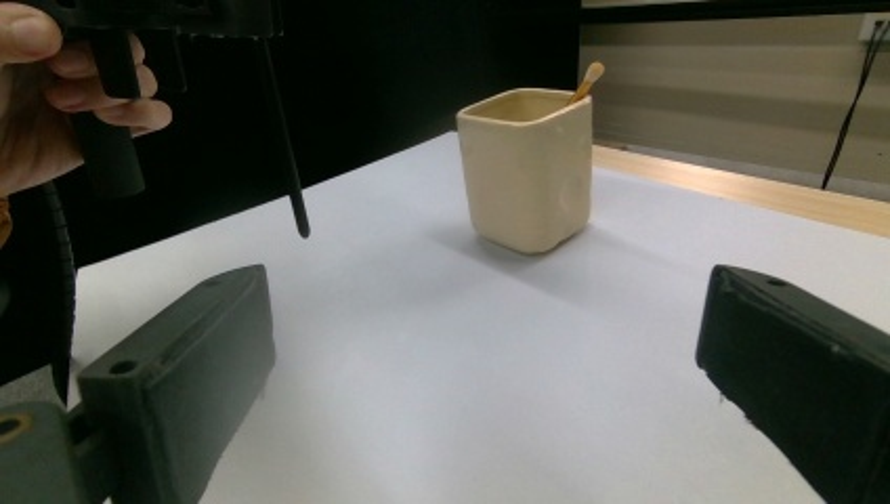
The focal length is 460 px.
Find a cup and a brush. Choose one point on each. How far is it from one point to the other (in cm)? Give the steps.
Cup: at (523, 131), depth ≈ 30.5 cm
Brush: at (595, 70), depth ≈ 32.6 cm
Offset across the image ≈ 7.4 cm
Depth offset = 32.6 − 30.5 = 2.1 cm
Total distance = √(offset across the image² + depth offset²) = √(7.4² + 2.1²) = 7.7 cm
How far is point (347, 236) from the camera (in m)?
0.445
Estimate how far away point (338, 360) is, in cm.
29.7
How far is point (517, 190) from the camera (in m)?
0.331
